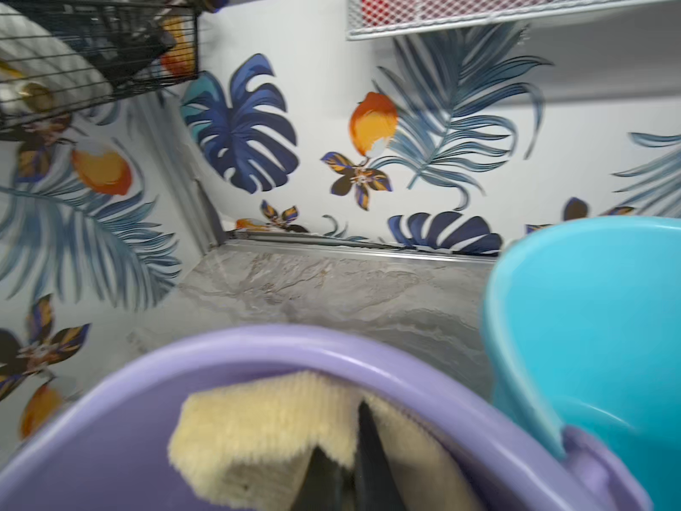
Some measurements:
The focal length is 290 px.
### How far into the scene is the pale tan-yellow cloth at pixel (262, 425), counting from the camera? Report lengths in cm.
Estimated at 7.7cm.

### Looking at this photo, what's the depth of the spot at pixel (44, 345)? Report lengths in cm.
40.0cm from the camera.

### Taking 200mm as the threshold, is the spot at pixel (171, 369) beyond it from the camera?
no

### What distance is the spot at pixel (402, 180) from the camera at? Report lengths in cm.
It's 47.1cm away.

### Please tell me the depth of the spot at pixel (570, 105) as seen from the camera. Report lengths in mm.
Its depth is about 348mm.

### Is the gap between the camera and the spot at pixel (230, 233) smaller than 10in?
no

